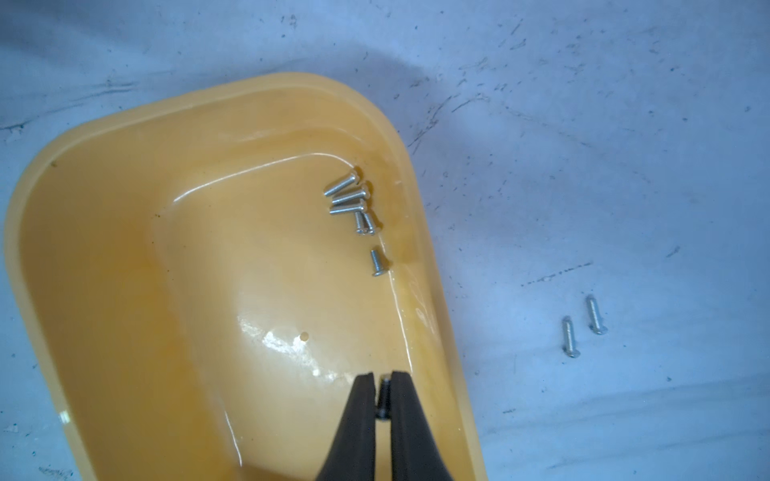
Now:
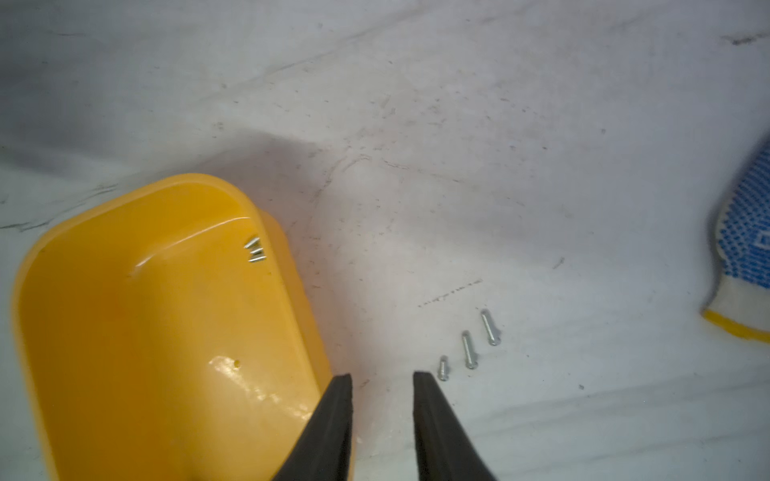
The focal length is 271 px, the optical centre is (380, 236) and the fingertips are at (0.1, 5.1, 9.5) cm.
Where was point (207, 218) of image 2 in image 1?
[277, 147]
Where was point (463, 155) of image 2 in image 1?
[596, 113]
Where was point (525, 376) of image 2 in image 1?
[619, 366]
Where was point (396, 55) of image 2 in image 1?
out of view
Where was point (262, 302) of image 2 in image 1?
[341, 266]
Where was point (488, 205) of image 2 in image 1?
[613, 178]
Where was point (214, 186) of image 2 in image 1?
[338, 97]
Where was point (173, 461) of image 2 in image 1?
[220, 445]
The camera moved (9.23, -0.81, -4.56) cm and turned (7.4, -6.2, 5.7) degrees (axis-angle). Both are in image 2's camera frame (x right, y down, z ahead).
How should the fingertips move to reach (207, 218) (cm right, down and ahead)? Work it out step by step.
In image 1: (277, 147)
Lens distortion: small
With the camera's turn undone = (277, 147) rotated by (-7.4, 6.2, -5.7) degrees = (306, 195)
Parallax in x = 306 - 207 = 99 px
Pixels from centre = 306 - 380 = -74 px
Depth = (focal length * move right - pixels from centre * move ahead) / parallax = (271 * 9.23 - (-74) * (-4.56)) / 99 = (2501.33 - 337.44) / 99 = 2163.89 / 99 = 21.9 cm
Right of the camera = (x - centre x) * depth / focal length = (207 - 380) * 21.9 / 271 = -14.0 cm
Down from the camera = (y - centre y) * depth / focal length = (218 - 236) * 21.9 / 271 = -1.5 cm
Offset = (right, down, depth) - fingertips = (-14.0, -1.5, 21.9) - (0.1, 5.1, 9.5) = (-14.1, -6.6, 12.4) cm
Between the fingers? no
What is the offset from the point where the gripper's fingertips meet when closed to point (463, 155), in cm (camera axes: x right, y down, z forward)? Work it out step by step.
In image 1: (596, 113)
Lens distortion: small
With the camera's turn undone = (596, 113) rotated by (-7.4, 6.2, -5.7) degrees = (621, 121)
Parallax in x = 621 - 463 = 158 px
Pixels from centre = 621 - 380 = 241 px
Depth = (focal length * move right - pixels from centre * move ahead) / parallax = (271 * 9.23 - 241 * (-4.56)) / 158 = (2501.33 - (-1098.96)) / 158 = 3600.29 / 158 = 22.8 cm
Right of the camera ≈ 7.0 cm
Down from the camera ≈ -6.4 cm
Offset = (right, down, depth) - fingertips = (7.0, -6.4, 22.8) - (0.1, 5.1, 9.5) = (6.9, -11.5, 13.3) cm
Between the fingers? no
